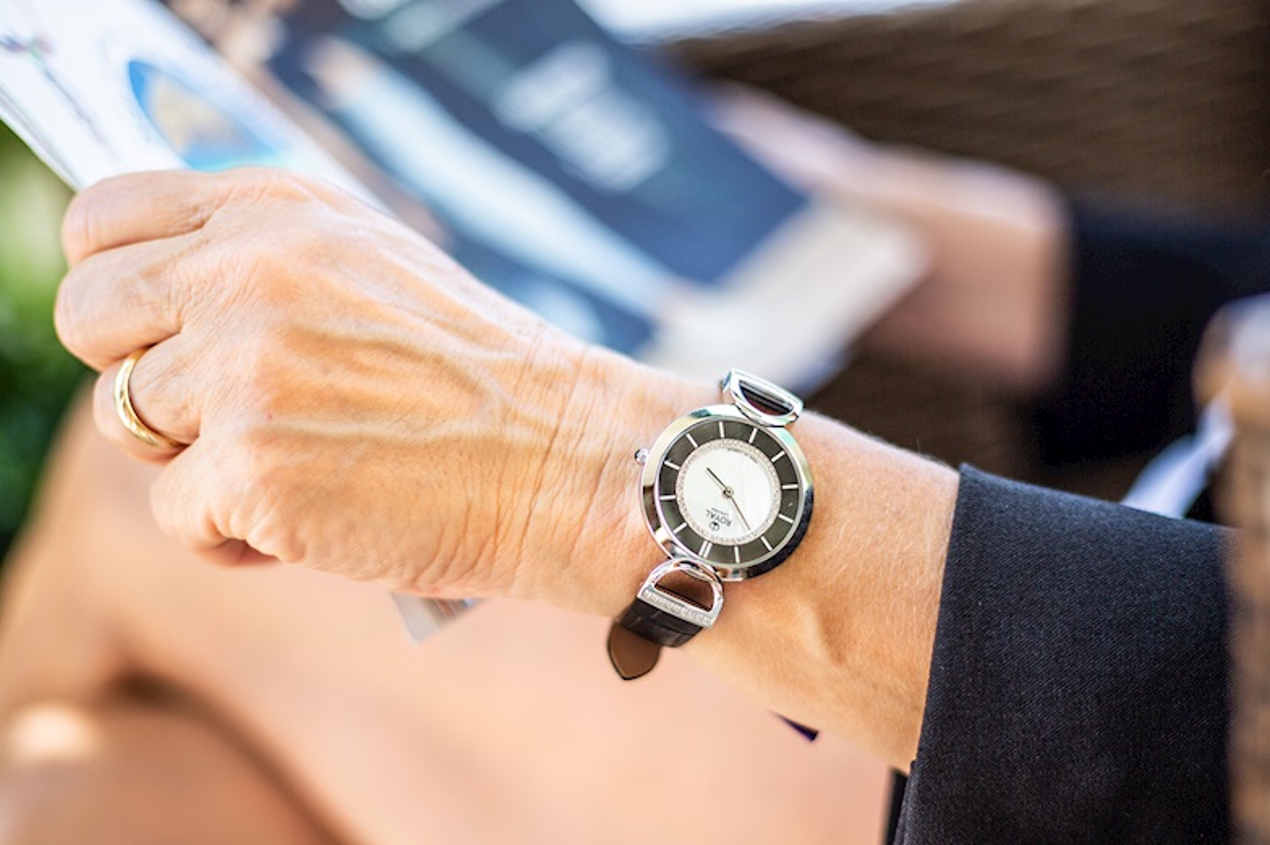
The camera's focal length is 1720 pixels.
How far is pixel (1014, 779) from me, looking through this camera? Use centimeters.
33.7cm.
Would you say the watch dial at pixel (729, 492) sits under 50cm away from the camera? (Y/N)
Y.
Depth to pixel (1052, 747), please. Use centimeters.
33.7cm.
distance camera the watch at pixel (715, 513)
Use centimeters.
35.0cm.
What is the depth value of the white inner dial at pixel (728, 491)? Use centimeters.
35.1cm.
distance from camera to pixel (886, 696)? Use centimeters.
35.2cm.
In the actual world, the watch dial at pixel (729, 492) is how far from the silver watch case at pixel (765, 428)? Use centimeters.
1.6cm.
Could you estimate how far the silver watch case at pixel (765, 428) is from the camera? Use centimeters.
35.5cm.
